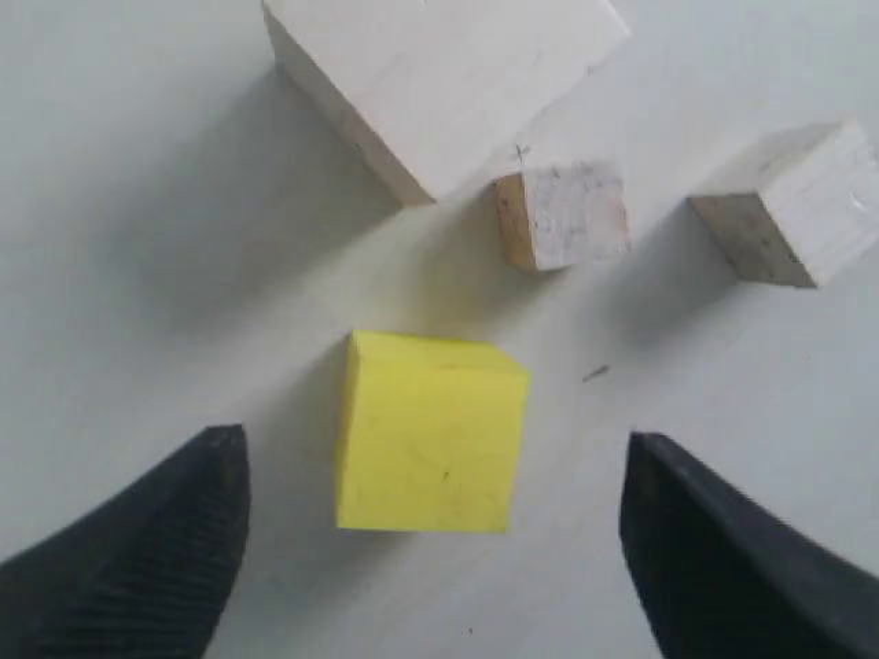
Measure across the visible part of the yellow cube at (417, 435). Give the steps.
Real size ≈ 6.0 cm
Edge pixels: (342, 429), (517, 445)
Apparent size = sqrt((517 - 342)^2 + (445 - 429)^2) = 176 px
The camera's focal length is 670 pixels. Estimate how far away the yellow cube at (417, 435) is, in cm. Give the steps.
Depth = focal length * real size / apparent size = 670 * 6.0 / 176 = 22.8 cm
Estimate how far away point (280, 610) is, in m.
0.288
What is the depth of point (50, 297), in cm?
25.8
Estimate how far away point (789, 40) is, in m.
0.298
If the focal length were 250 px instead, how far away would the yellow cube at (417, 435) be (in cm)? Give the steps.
Depth = focal length * real size / apparent size = 250 * 6.0 / 176 = 8.5 cm
